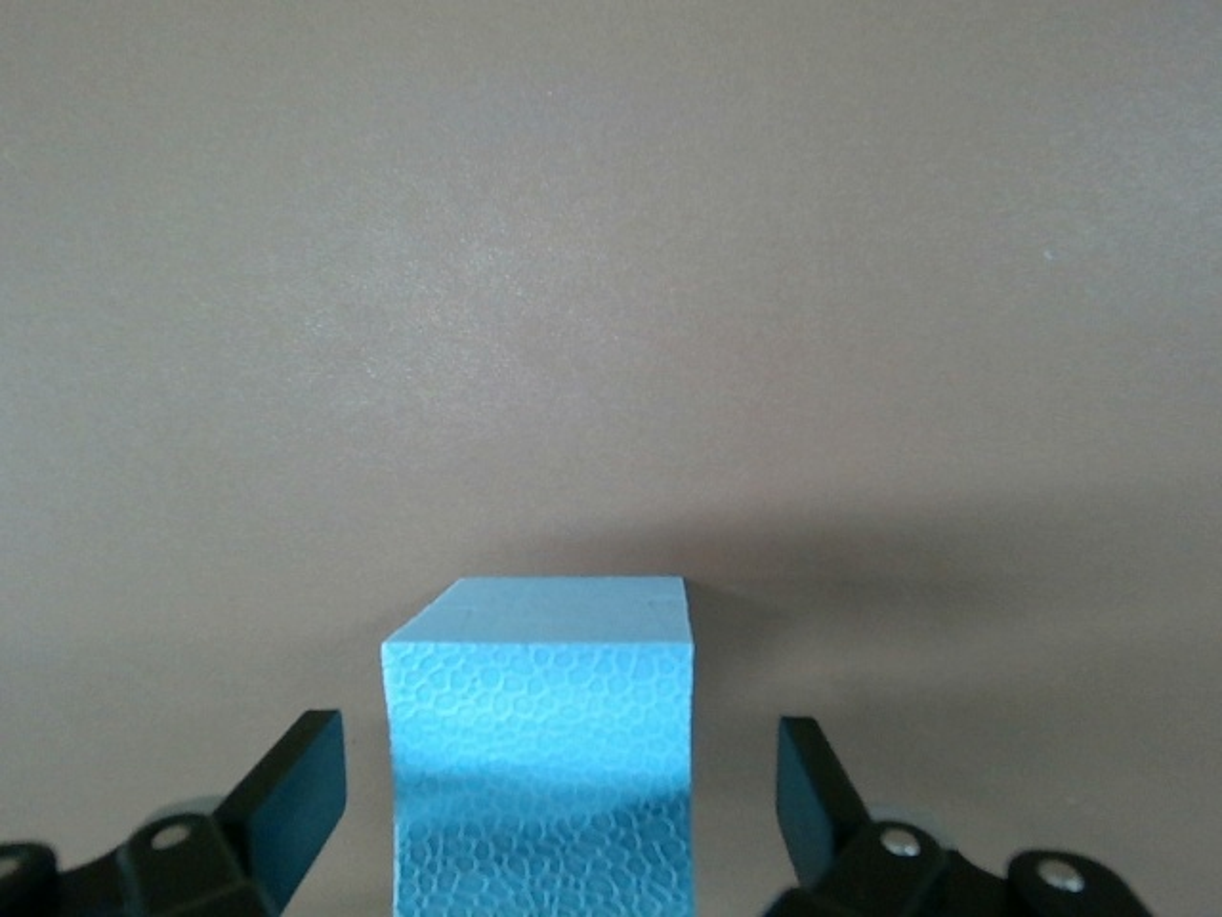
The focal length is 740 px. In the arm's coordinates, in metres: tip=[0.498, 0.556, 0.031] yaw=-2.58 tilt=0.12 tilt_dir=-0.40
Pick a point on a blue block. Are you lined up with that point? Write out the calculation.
Blue block: pixel (541, 692)
Going straight down, the gripper lands at: (567, 730)
Error right in the image ≈ -0.002 m
Error up in the image ≈ 0.018 m
Image right, in the arm's axes = (cos(yaw), sin(yaw)) = (cos(-2.58), sin(-2.58)) = (-0.846, -0.533)
Image up, in the arm's axes = (-sin(yaw), cos(yaw)) = (0.533, -0.846)
Move = error right × image right + error up × image up = -0.002 × (-0.846, -0.533) + 0.018 × (0.533, -0.846) = (0.011, -0.014) m
Target = tip + move = (0.498, 0.556) + (0.011, -0.014) = (0.509, 0.542) m
Length of the move = √(0.011² + (-0.014)²) = 0.018 m
Lined up (within 0.02 m)? 0.018 < 0.02, so yes
